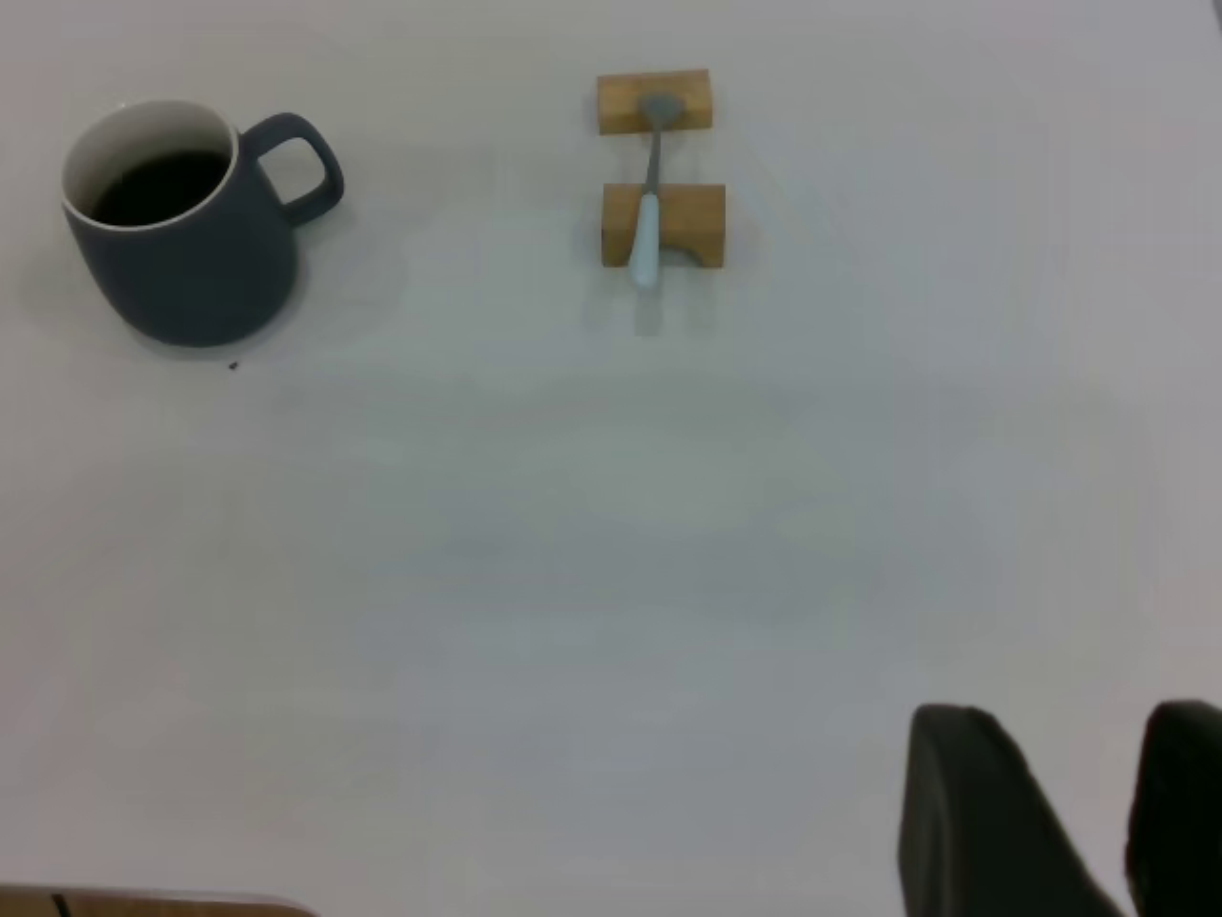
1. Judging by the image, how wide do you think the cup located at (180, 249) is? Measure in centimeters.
10.8 cm
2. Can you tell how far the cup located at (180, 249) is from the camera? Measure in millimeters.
514 mm
